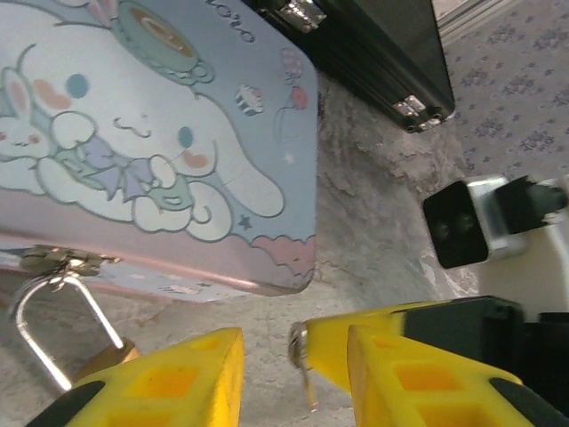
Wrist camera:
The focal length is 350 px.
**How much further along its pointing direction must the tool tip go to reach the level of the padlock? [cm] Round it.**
Around 3 cm forward.

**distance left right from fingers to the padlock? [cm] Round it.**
8 cm to the left, approximately.

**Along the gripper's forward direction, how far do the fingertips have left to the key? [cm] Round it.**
3 cm along the approach axis.

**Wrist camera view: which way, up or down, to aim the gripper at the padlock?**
It's down.

